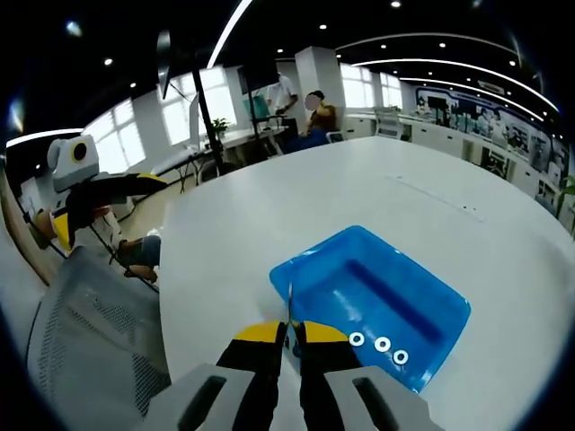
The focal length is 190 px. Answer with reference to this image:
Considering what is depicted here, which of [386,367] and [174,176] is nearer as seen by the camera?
[386,367]

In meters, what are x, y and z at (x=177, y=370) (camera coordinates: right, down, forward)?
(-0.124, 0.156, 0.139)

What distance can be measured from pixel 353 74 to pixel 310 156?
500.6cm

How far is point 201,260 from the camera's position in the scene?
28.7 centimetres

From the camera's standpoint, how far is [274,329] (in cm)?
8.8

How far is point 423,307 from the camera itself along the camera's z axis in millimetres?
147

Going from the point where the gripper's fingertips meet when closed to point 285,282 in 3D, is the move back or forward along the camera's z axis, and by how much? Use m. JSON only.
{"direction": "forward", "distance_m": 0.049}

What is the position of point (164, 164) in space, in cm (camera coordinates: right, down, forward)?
(-55.7, -29.0, 68.1)

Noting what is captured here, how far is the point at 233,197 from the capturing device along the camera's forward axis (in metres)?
0.469

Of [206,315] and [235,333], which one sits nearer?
[235,333]

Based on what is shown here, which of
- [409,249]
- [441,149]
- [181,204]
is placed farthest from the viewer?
[441,149]

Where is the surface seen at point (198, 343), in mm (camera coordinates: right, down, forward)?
(-104, 129, 170)

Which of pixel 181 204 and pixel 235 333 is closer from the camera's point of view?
pixel 235 333

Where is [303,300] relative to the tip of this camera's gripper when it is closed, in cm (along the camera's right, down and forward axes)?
(1.1, 1.7, 7.7)

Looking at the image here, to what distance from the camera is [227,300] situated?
21.9 centimetres

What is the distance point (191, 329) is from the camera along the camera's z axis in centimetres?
18.5

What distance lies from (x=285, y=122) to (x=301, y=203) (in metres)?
2.181

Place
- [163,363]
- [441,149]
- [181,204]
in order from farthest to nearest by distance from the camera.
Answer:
[441,149] → [181,204] → [163,363]

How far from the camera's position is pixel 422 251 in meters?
0.227

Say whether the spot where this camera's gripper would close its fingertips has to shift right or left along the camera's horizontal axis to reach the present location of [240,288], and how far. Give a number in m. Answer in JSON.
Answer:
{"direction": "left", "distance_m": 0.068}

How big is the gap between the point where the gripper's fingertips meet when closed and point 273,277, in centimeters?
5.5

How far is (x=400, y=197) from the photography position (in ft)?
1.169

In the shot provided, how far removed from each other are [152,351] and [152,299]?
0.292 ft

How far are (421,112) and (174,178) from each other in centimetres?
629.3

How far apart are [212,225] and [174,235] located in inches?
3.83

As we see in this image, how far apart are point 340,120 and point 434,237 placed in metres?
2.159

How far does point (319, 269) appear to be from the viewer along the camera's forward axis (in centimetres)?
21.0
